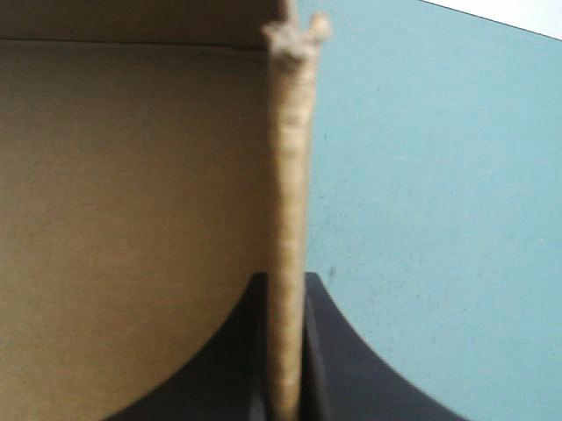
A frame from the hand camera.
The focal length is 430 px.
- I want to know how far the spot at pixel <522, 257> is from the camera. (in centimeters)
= 44.3
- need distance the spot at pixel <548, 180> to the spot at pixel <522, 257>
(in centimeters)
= 9.5
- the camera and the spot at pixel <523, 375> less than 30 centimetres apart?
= No.
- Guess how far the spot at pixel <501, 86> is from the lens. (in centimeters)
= 50.3
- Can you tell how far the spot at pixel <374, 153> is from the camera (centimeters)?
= 46.4
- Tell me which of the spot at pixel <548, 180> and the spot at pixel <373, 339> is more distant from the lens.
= spot at pixel <548, 180>
